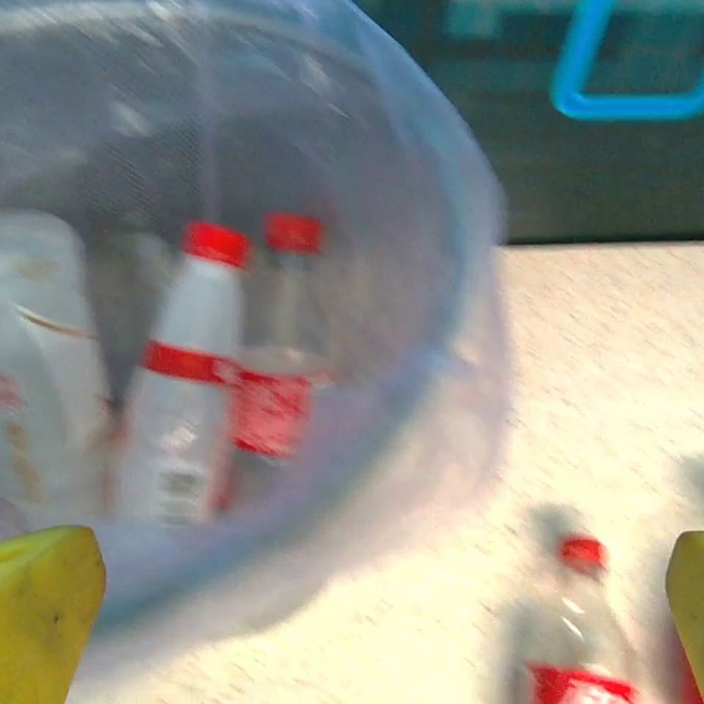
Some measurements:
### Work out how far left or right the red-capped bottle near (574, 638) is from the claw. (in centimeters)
right by 11.3 centimeters

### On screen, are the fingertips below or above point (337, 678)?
above

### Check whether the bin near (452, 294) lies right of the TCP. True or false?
true

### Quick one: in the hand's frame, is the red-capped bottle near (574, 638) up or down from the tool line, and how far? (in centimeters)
down by 23.0 centimeters

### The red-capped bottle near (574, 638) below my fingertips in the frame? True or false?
true

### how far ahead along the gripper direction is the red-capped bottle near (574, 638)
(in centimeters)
roughly 15.5 centimeters

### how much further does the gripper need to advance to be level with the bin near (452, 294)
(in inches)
roughly 3.2 inches

